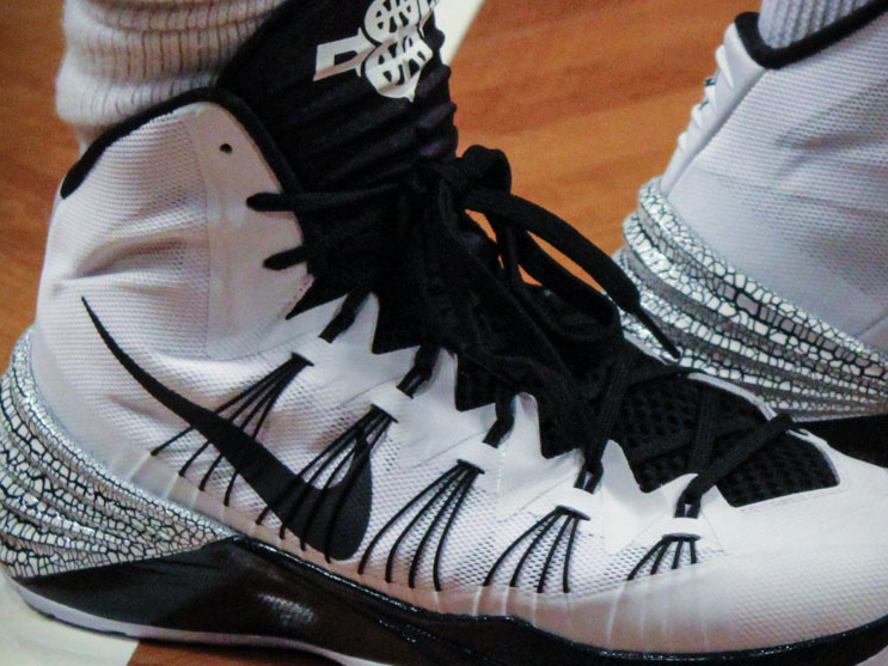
1. What is the longest measurement of the black nike swoosh seen at column 268, row 471 (centimeters)? Tell me briefly.
It measures roughly 11.6 cm.
2. If you measured from the camera, would the shoe heel seen at column 761, row 330 or the black shoe tongue seen at column 353, row 68 be closer? Tell me briefly.
Should be the black shoe tongue.
